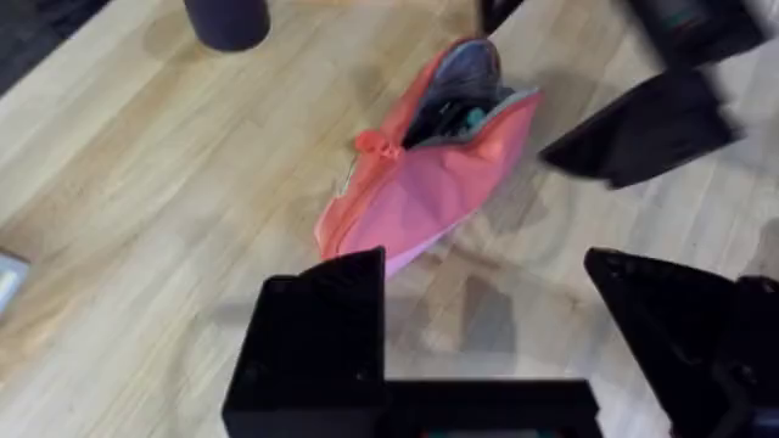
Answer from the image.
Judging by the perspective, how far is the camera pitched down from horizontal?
71 degrees.

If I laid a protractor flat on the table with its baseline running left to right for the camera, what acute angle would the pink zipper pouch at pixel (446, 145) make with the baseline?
49 degrees.

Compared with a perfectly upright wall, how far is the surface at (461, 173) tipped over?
41 degrees.

